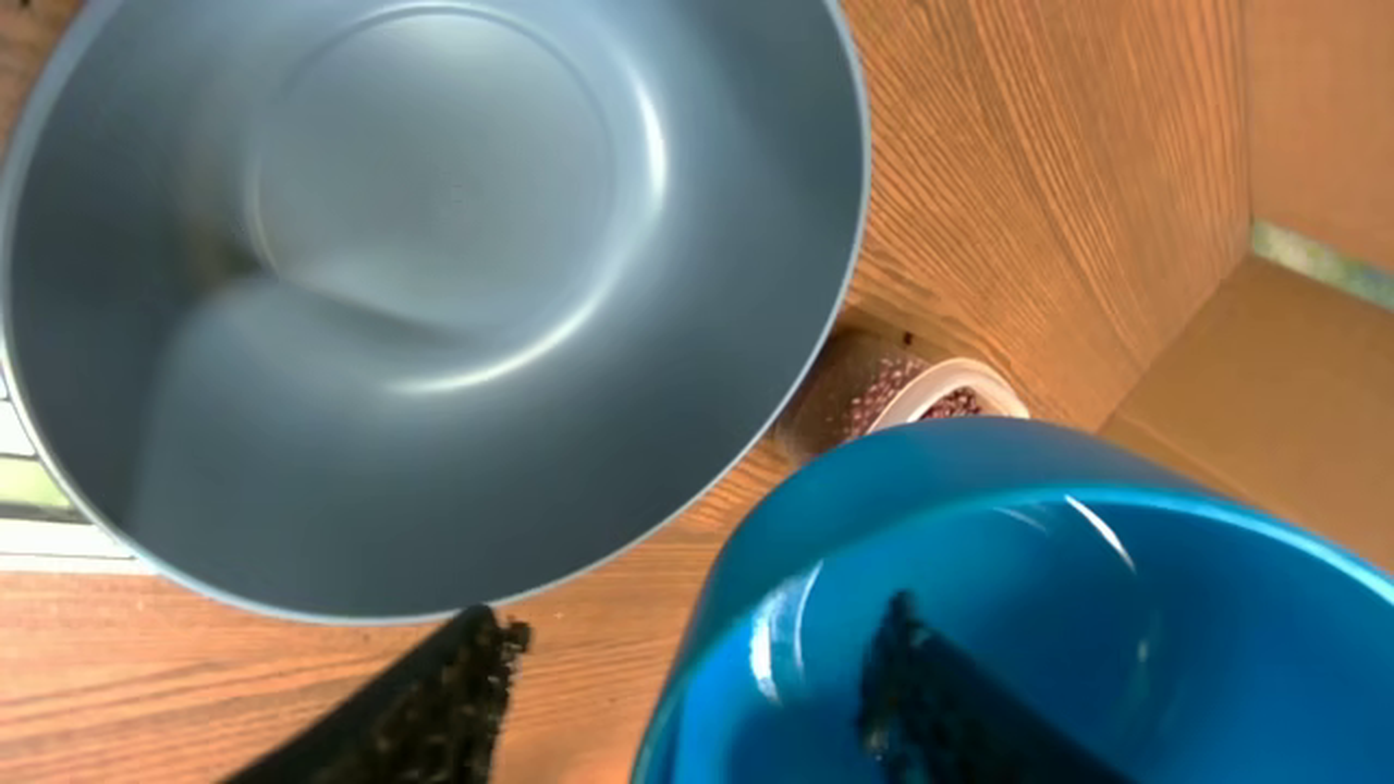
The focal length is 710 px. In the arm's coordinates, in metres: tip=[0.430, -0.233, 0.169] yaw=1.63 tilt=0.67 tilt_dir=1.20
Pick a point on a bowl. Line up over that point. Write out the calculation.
Bowl: at (428, 247)
Where the gripper would land: (386, 239)
Offset right in the picture: about 0.009 m
Offset up in the picture: about -0.006 m
Picture right, in the arm's axes = (cos(yaw), sin(yaw)) = (cos(1.63), sin(1.63)) = (-0.059, 0.998)
Picture up, in the arm's axes = (-sin(yaw), cos(yaw)) = (-0.998, -0.059)
Move = offset right * picture right + offset up * picture up = 0.009 * (-0.059, 0.998) + (-0.006) * (-0.998, -0.059) = (0.005, 0.009) m
Target = tip + move = (0.430, -0.233) + (0.005, 0.009) = (0.435, -0.224) m
Distance to move = sqrt(0.005^2 + 0.009^2) = 0.010 m
Already lined up (within 0.02 m)? 0.010 < 0.02, so yes
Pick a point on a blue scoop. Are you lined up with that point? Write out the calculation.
Blue scoop: at (1223, 689)
Where the gripper would land: (386, 239)
Offset right in the picture: about 0.055 m
Offset up in the picture: about -0.003 m
Picture right, in the arm's axes = (cos(yaw), sin(yaw)) = (cos(1.63), sin(1.63)) = (-0.059, 0.998)
Picture up, in the arm's axes = (-sin(yaw), cos(yaw)) = (-0.998, -0.059)
Move = offset right * picture right + offset up * picture up = 0.055 * (-0.059, 0.998) + (-0.003) * (-0.998, -0.059) = (0.000, 0.055) m
Target = tip + move = (0.430, -0.233) + (0.000, 0.055) = (0.430, -0.178) m
Distance to move = sqrt(0.000^2 + 0.055^2) = 0.055 m
Lined up (within 0.02 m)? 0.055 >= 0.02, so no
